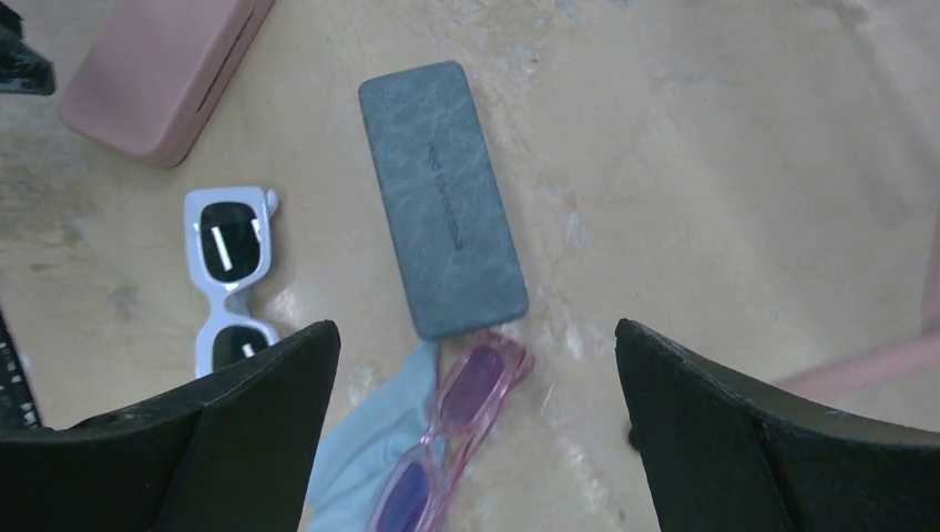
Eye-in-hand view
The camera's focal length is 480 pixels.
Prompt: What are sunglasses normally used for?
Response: They are used to shield the eyes from bright sunlight.

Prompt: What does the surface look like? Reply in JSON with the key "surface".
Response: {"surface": "beige, mottled and slightly shiny"}

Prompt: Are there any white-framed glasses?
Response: Yes, there is a pair with white frames and dark lenses on the left.

Prompt: Left or right: where is the grey case at (443, 200) relative to the jaws?
Response: Easy: left.

Prompt: left or right of the gripper, the blue cloth at (366, 443)?
Response: Left, as far as I can tell.

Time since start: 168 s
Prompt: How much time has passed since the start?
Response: 168 seconds

Prompt: Estimate how much forward motion is left before the fingertips come level with the grey case at (443, 200).
Response: Approx. 13.6 cm.

